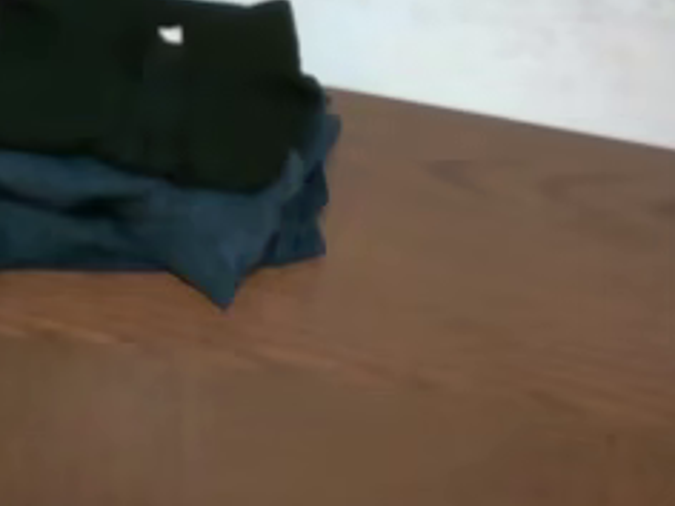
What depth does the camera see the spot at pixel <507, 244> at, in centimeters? 69.3 centimeters.
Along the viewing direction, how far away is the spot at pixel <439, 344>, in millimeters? About 596 millimeters.
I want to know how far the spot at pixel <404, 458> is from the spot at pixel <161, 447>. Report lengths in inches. 5.3 inches
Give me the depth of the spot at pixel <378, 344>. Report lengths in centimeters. About 58.5 centimeters from the camera.
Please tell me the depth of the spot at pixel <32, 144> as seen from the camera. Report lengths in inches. It's about 21.1 inches away.
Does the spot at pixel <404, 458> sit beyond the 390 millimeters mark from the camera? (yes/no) Yes
